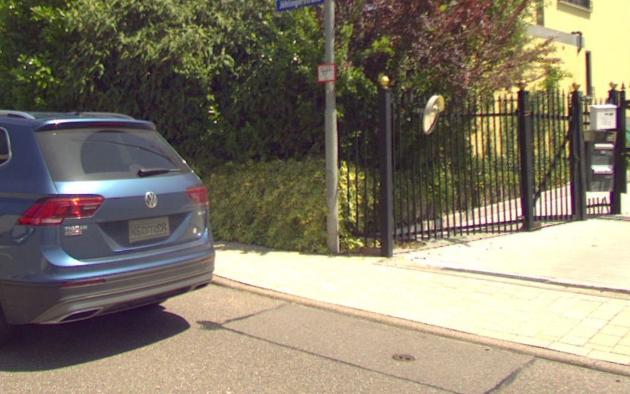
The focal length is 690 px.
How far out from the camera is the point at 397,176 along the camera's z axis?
799cm

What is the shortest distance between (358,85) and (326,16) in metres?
2.45

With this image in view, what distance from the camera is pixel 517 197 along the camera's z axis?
38.0ft

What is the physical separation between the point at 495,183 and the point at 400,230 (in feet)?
8.05

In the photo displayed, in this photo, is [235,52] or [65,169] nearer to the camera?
[65,169]

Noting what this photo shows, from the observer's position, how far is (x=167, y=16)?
935cm

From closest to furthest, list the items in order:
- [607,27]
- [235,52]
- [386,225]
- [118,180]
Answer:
[118,180] → [386,225] → [235,52] → [607,27]

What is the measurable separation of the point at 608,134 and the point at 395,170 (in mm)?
3132

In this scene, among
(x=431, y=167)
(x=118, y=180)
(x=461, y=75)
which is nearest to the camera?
(x=118, y=180)

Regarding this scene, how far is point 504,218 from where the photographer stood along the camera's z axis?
10.4 meters

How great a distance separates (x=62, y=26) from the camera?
1037cm

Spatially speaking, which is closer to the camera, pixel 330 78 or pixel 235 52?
pixel 330 78

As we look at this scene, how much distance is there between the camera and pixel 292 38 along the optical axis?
29.3 feet

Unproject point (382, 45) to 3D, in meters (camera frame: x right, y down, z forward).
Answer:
(0.77, -1.69, 8.14)

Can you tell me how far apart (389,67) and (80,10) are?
4.80 meters

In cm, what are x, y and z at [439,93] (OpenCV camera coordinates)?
(153, -128, 910)

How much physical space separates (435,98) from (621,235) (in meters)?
2.59

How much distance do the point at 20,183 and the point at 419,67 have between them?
6036 millimetres

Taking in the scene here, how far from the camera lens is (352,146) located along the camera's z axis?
858 cm

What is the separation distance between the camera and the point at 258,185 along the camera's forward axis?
4.61 metres

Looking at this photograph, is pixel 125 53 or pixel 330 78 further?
pixel 125 53

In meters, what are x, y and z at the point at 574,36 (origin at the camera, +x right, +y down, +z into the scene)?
(5.11, -3.17, 14.89)

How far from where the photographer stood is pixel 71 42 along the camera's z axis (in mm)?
10527
